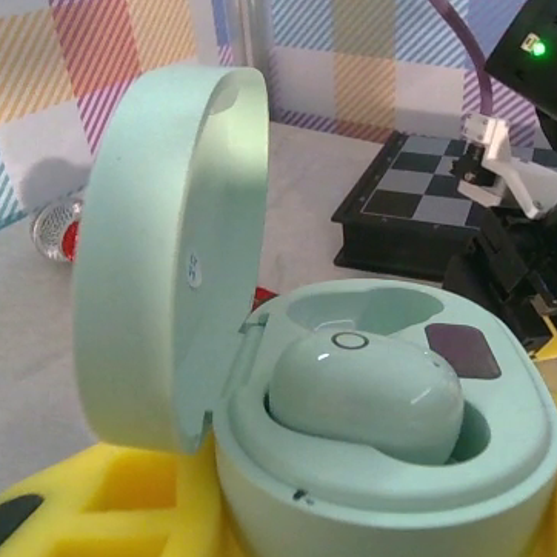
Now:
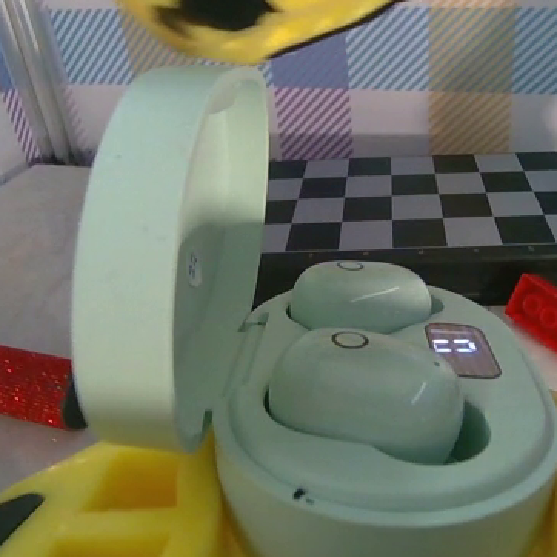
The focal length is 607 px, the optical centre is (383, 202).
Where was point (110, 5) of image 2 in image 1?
out of view
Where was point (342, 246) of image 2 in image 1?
hidden
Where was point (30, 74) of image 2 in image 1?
[244, 32]
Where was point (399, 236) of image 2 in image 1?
out of view
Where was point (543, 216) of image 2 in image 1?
out of view
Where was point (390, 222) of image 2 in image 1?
out of view
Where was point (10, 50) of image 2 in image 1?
[231, 8]
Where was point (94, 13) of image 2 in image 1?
out of view
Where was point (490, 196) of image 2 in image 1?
out of view
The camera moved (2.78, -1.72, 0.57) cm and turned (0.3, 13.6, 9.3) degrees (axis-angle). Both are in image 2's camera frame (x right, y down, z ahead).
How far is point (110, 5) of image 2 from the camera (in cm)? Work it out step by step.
Same point in image 1: out of view, so can't triangulate
Depth by eye ≈ 67.3 cm
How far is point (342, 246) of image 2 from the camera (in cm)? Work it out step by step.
Same point in image 1: hidden, so can't triangulate
Depth by eye ≈ 44.5 cm
